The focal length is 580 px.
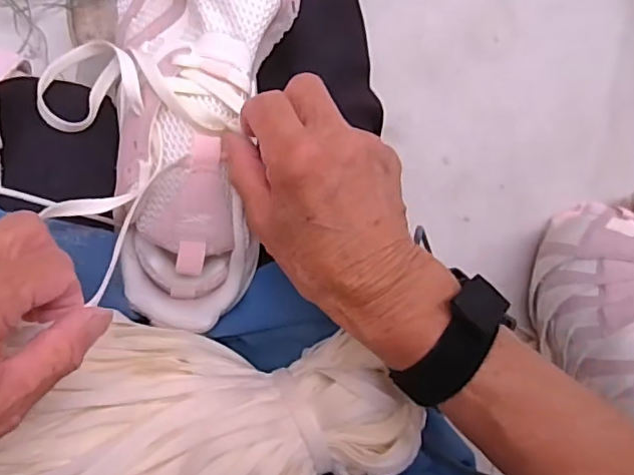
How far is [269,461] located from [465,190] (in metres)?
0.552

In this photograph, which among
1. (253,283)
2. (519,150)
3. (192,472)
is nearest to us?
(192,472)

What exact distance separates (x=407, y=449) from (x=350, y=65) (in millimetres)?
269

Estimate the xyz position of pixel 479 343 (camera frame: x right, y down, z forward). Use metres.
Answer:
(0.068, 0.045, 0.263)

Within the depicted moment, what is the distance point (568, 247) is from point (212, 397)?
1.796 ft

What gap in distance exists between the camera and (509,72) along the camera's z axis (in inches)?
30.42

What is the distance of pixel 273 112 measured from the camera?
268mm

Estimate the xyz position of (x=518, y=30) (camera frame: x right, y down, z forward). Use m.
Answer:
(0.252, -0.267, 0.767)

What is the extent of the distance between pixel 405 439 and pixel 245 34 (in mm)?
232

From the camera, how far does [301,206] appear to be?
25.9cm

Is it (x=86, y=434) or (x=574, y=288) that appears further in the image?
(x=574, y=288)

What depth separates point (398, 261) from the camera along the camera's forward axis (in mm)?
276

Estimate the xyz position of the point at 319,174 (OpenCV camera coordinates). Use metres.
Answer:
(0.000, -0.028, 0.255)

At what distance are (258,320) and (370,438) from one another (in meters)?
0.099

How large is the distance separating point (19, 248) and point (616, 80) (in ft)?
2.632

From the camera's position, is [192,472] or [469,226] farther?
[469,226]

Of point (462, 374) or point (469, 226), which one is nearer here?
point (462, 374)

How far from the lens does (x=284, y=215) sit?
266mm

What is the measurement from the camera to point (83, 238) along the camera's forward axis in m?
0.310

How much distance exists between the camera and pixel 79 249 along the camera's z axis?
30.7 centimetres

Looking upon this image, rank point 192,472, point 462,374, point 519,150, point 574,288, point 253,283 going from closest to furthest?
point 462,374 < point 192,472 < point 253,283 < point 574,288 < point 519,150

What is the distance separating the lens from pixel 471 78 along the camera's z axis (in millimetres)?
756

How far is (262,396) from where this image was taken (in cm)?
31.9
